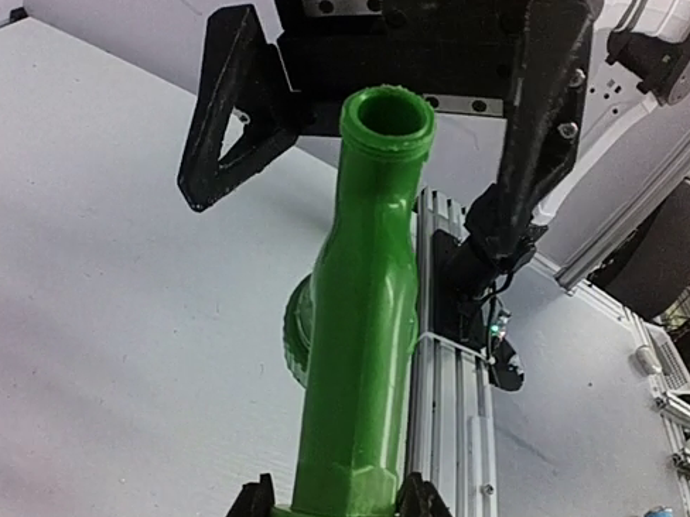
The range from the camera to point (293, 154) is 0.668m.
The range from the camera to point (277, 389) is 0.394m.
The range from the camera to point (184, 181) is 0.137m.
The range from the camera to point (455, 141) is 0.686m.
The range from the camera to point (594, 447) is 0.534m.
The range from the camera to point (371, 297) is 0.090m.
